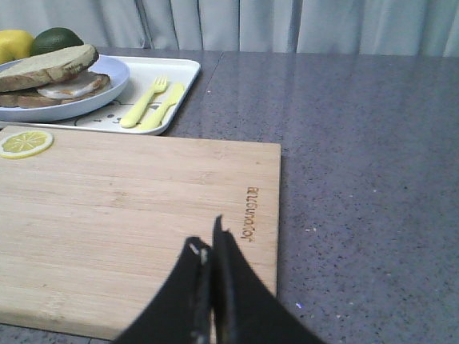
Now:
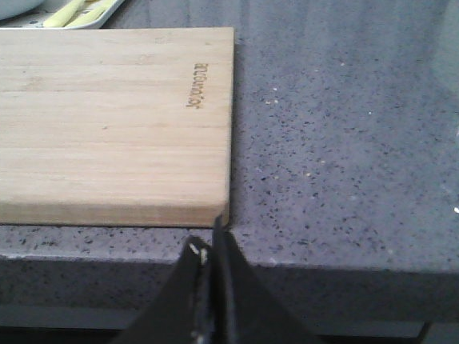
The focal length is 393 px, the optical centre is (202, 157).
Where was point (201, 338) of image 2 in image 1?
on the gripper
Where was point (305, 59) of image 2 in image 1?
[341, 181]
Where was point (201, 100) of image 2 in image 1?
[252, 232]
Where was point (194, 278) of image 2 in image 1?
on the gripper
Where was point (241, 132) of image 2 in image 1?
[284, 262]
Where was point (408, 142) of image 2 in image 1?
[424, 288]
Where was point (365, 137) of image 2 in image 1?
[389, 279]
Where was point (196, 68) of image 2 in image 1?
[248, 192]
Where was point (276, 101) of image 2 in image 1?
[314, 228]
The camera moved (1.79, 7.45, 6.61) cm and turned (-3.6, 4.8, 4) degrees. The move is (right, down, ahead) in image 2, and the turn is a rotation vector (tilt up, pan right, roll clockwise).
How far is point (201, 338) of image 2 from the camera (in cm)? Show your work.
Same point in image 1: it moves with the camera, so can't triangulate
Depth ≈ 7.0 cm
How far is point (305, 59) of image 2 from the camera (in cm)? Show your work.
Same point in image 1: (341, 181)
Lens distortion: small
With the camera's turn undone = (341, 181) rotated by (3.6, -4.8, -4) degrees = (305, 148)
Disparity in y = 148 - 59 = 89 px
Pixels from centre = 148 - 157 = -9 px
Depth = (focal length * move down - pixels from centre * move ahead) / disparity = (393 * 7.45 - (-9) * 6.61) / 89 = (2927.85 - (-59.49)) / 89 = 2987.34 / 89 = 33.6 cm
